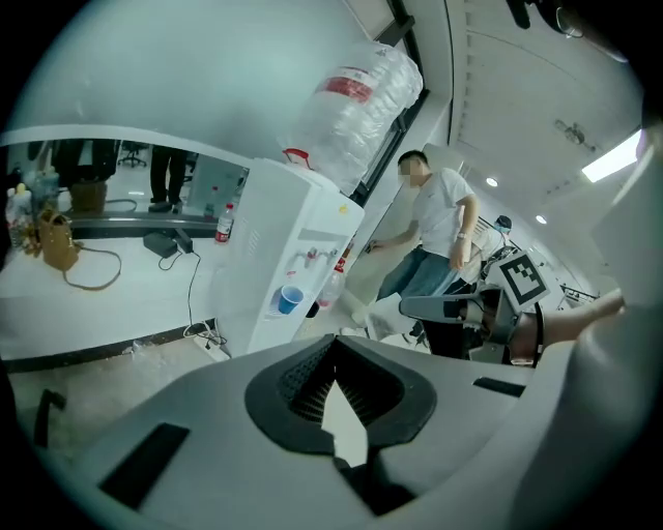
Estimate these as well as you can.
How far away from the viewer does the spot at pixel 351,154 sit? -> Approx. 0.366 m
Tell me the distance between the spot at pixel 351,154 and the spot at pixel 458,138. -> Approx. 3.251 m
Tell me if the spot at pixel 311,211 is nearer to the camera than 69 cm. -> Yes
